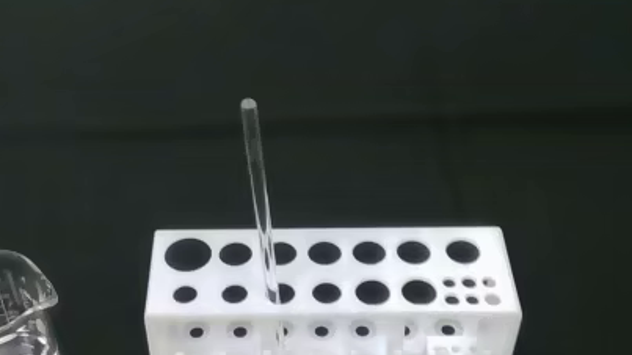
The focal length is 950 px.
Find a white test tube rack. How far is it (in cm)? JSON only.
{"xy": [333, 333], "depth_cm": 59.2}
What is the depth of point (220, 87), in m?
0.875
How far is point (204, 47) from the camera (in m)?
0.920
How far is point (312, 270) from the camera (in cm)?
60.0
